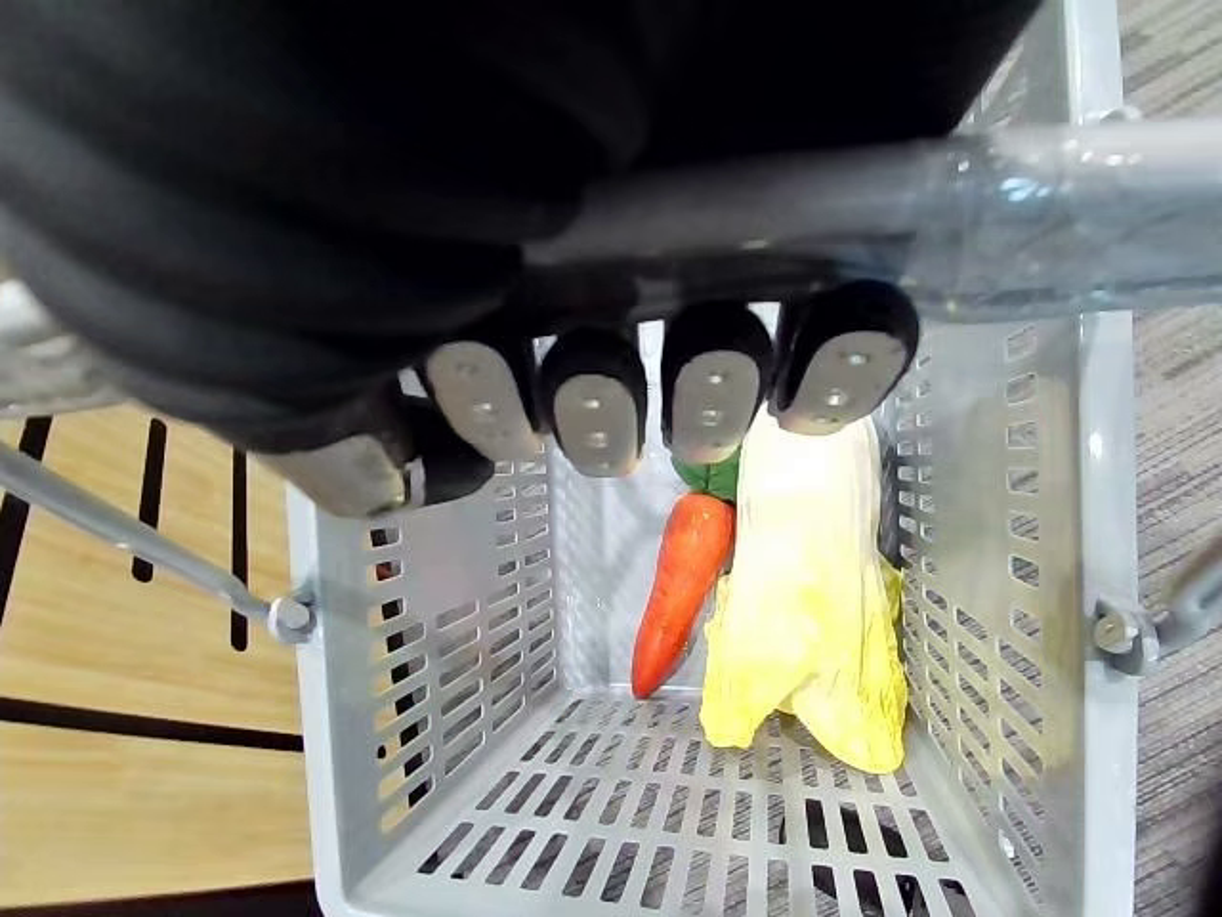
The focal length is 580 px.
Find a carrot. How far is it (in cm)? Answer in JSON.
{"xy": [659, 640], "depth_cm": 32.6}
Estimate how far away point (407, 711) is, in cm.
24.7
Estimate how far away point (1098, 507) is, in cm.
13.1
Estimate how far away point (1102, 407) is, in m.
0.130
